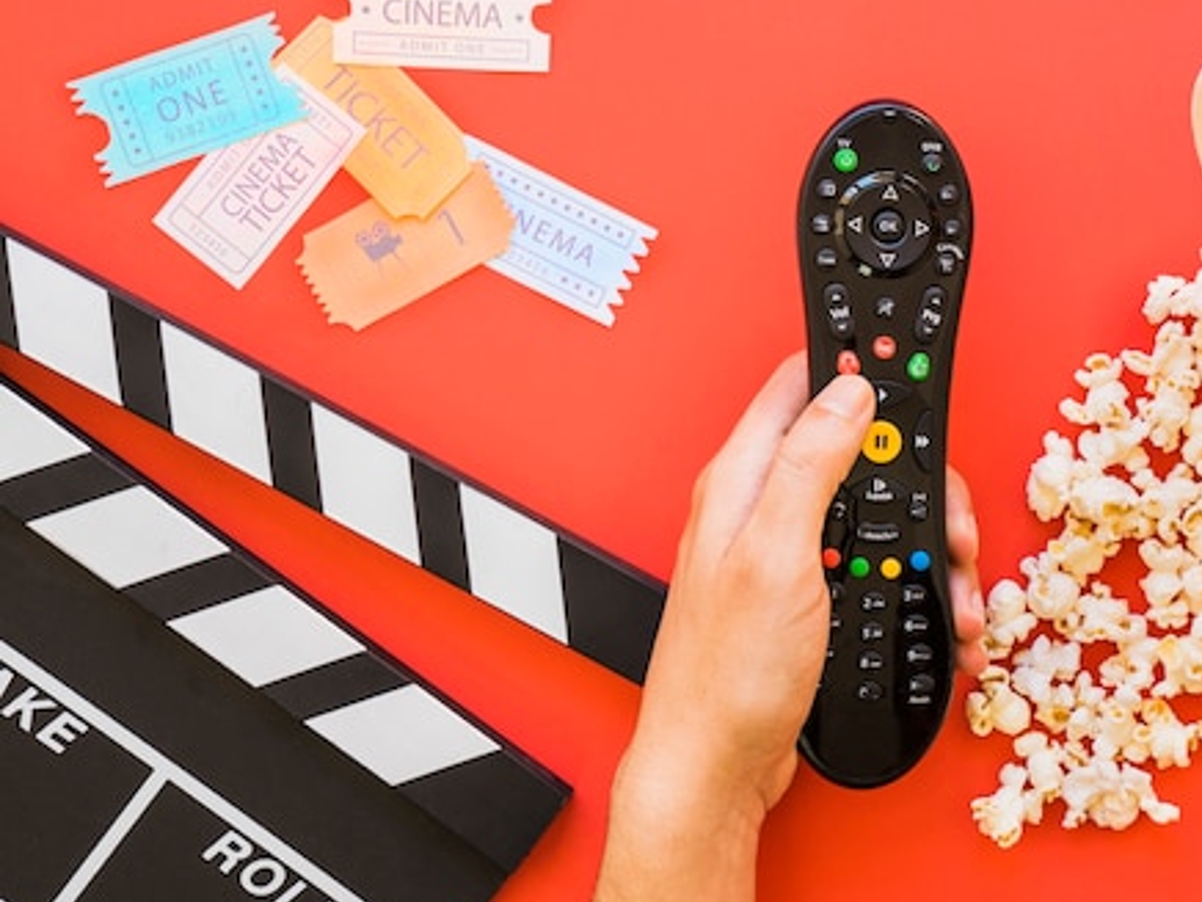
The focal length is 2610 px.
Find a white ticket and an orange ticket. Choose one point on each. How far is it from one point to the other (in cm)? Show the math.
White ticket: pixel (260, 188), depth ~ 80.9 cm
Orange ticket: pixel (403, 252), depth ~ 80.4 cm
Offset across the image ~ 5.0 cm
Depth offset = 80.9 - 80.4 = 0.5 cm
Distance = sqrt(offset across the image**2 + depth offset**2) = sqrt(5.0**2 + 0.5**2) = 5.0 cm
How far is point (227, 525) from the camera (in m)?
0.815
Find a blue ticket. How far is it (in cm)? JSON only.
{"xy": [188, 100], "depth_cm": 80.8}
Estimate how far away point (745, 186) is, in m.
0.800
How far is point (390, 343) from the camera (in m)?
0.808
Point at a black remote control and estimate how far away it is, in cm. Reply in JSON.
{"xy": [902, 456], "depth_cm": 76.6}
